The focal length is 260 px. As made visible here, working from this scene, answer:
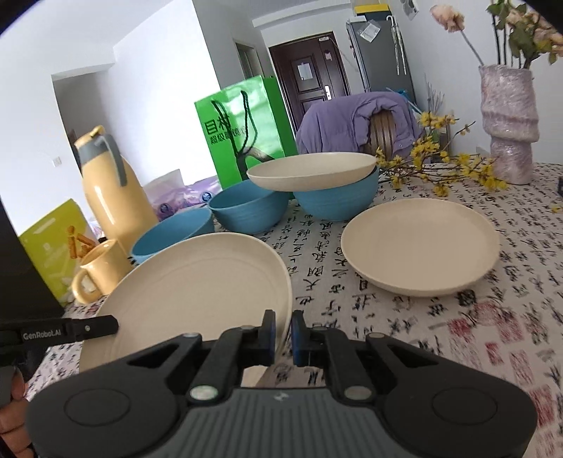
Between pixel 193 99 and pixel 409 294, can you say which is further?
pixel 193 99

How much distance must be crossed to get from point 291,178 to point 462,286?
0.742 feet

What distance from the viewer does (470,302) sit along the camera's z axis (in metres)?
0.20

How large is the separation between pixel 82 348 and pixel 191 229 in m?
0.32

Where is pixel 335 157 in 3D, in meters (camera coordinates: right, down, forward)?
(0.095, -0.175, 0.443)

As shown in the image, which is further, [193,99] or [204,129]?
[193,99]

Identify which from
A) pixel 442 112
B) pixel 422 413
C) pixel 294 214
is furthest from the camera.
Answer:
pixel 442 112

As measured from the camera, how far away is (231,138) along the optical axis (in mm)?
509

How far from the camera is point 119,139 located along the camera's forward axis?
2.91 m

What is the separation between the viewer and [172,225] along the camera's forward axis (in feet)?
1.47

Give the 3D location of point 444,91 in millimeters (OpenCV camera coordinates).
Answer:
(1181, -1184, 1356)

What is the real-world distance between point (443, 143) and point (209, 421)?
2.13 m

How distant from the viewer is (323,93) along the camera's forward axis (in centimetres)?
397.5

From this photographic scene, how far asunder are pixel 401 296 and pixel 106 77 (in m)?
4.14

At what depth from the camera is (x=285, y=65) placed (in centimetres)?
380.9

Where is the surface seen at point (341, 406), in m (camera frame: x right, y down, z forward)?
(0.013, 0.034, 0.051)

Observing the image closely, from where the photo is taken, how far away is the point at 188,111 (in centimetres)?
251.0

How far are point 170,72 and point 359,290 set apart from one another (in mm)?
3194

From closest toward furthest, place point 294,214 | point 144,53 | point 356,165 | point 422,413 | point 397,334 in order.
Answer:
point 422,413, point 397,334, point 356,165, point 294,214, point 144,53

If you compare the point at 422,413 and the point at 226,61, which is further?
the point at 226,61

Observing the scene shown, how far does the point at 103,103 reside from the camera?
259.5 centimetres

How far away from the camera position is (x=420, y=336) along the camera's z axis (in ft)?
0.65

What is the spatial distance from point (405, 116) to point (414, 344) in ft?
3.32
